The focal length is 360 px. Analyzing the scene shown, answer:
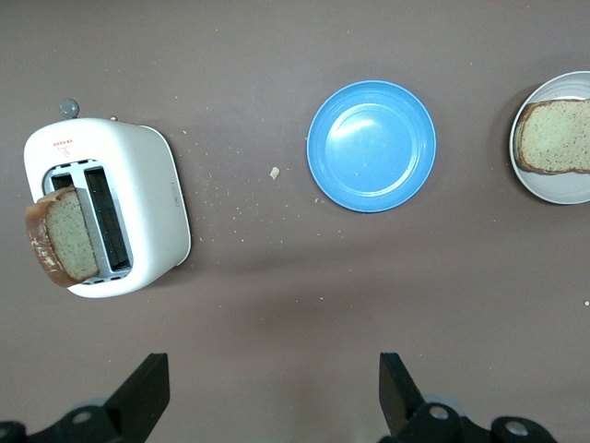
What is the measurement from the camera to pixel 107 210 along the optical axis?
17.54 inches

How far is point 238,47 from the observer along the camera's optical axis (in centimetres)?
55.2

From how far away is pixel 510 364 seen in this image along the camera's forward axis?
62.9cm

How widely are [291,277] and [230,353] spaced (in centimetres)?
17.9

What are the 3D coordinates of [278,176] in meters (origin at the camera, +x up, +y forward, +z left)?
(0.079, 0.583, 0.031)

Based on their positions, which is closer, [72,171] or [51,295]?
[72,171]

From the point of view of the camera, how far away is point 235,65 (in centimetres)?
55.6

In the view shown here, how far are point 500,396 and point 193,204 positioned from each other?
641mm

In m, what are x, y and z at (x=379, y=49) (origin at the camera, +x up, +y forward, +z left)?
(0.272, 0.549, -0.126)

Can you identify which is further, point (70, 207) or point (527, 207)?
point (527, 207)

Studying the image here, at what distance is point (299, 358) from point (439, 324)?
25.3 cm

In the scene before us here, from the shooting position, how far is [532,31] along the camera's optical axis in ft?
1.777

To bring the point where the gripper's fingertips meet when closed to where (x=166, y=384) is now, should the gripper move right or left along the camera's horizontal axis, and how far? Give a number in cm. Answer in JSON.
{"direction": "left", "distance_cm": 4.4}

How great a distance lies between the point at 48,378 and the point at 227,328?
35.1 centimetres

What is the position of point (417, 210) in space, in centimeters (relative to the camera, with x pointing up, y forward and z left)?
(2.4, 58.9, -19.7)

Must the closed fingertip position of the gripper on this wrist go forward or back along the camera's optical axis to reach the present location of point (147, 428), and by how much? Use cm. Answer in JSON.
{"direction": "back", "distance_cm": 3.4}

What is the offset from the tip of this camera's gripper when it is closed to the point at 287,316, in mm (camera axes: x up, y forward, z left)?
(-96, 459, 9)

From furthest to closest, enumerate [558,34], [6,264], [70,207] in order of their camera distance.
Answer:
1. [6,264]
2. [558,34]
3. [70,207]

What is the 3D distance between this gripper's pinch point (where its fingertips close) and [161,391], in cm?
5.0

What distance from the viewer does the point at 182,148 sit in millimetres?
578

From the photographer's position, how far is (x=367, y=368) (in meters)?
0.637

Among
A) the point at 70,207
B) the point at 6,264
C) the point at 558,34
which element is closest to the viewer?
the point at 70,207

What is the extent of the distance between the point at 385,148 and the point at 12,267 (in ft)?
2.193

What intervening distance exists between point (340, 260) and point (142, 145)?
1.150 feet

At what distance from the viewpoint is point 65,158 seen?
0.422 meters

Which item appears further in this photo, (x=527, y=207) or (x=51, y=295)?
(x=51, y=295)

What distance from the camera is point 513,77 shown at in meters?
0.553
